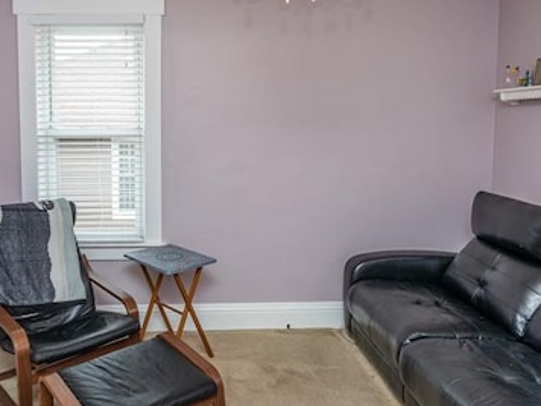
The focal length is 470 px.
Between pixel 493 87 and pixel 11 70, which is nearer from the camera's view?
pixel 11 70

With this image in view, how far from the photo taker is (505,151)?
352 cm

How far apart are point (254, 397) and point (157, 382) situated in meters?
0.76

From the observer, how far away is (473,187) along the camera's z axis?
3677 mm

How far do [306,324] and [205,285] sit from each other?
31.2 inches

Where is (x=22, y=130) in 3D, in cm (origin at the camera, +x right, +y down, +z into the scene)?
(-172, -50, 303)

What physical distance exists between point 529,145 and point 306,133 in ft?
4.66

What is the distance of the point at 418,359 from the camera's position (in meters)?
2.30

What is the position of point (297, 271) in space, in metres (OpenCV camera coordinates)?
(0.17, 0.49, 3.55)

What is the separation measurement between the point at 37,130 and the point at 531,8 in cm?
336

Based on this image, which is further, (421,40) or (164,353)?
(421,40)

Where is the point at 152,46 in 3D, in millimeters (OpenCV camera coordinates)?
(-812, -1074, 3073)

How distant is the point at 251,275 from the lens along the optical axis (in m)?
3.49

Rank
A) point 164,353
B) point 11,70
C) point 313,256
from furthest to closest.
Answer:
point 313,256, point 11,70, point 164,353

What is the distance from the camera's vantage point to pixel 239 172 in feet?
11.0

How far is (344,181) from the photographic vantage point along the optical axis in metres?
3.51

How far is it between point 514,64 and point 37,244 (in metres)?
3.33

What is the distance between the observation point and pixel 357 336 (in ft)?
10.6

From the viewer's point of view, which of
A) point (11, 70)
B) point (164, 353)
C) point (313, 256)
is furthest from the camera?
point (313, 256)

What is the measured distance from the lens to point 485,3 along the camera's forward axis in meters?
3.47

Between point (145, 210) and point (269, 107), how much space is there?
3.77 feet

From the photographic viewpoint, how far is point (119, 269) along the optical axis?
3.31m

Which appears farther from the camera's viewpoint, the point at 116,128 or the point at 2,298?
the point at 116,128
